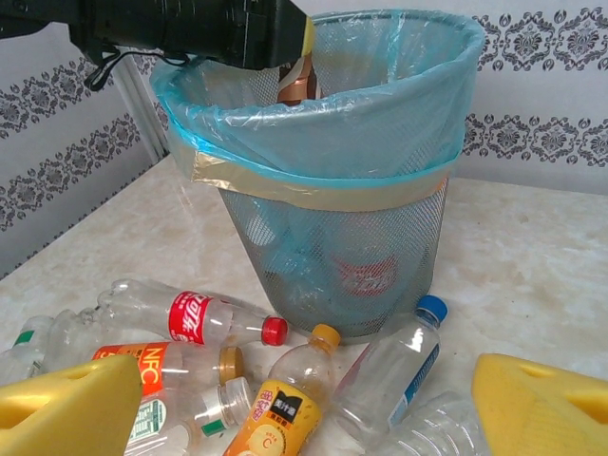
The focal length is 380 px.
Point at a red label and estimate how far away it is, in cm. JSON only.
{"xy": [372, 279], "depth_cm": 35.9}
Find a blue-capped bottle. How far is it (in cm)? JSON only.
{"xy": [374, 394], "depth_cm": 33.5}
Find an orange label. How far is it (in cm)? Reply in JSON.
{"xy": [148, 353], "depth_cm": 37.9}
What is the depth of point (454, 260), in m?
0.48
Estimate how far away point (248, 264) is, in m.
0.54
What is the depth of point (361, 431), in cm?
32.0
